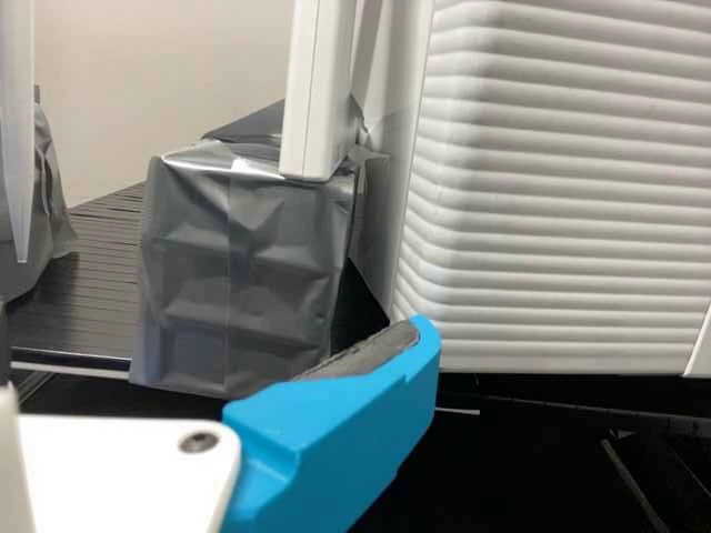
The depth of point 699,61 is 0.167 m.
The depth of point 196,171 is 0.196 m.
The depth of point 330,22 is 0.180 m.
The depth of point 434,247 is 0.185 m.
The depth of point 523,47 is 0.162 m.
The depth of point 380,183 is 0.254 m.
